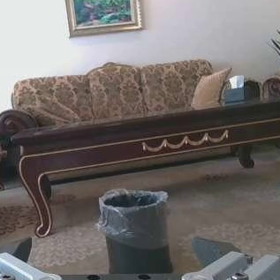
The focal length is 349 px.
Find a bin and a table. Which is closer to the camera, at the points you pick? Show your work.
Bin: at (135, 230), depth: about 110.0 cm
Table: at (180, 129), depth: about 172.3 cm
Depths: 110.0 < 172.3
Closer: bin
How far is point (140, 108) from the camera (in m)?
3.369
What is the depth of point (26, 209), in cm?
224.8
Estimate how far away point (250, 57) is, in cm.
391.6
